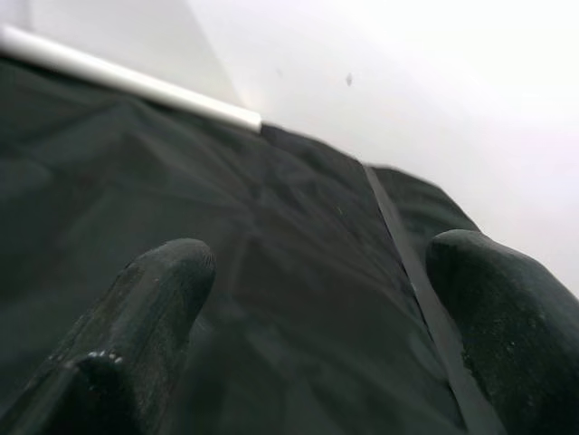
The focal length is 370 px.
Checking point (475, 289) against point (381, 246), the one with less depth is point (475, 289).
The estimated depth of point (306, 113) from the camera is 50.0 centimeters.
The camera sees point (403, 387) at a depth of 15.6 centimeters.
Comparing point (474, 325) with point (357, 237), the object at greater depth is point (357, 237).
The depth of point (310, 227) is 27.6 centimeters.
